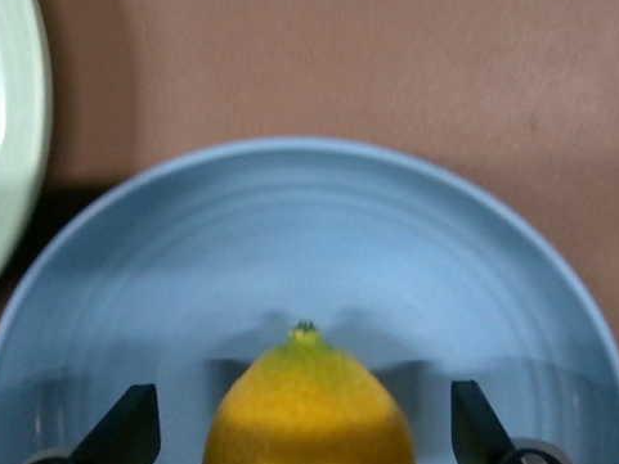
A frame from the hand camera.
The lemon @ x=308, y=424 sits 0.123 m from the camera.
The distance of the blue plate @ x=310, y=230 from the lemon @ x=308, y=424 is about 0.059 m.
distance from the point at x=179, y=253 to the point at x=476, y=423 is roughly 0.101 m
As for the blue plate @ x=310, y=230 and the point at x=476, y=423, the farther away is the blue plate @ x=310, y=230.
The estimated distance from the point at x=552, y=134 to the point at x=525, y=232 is 0.042 m.
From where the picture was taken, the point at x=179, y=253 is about 0.163 m away.
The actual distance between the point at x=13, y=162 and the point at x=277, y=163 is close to 0.078 m.
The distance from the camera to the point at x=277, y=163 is 0.145 m.
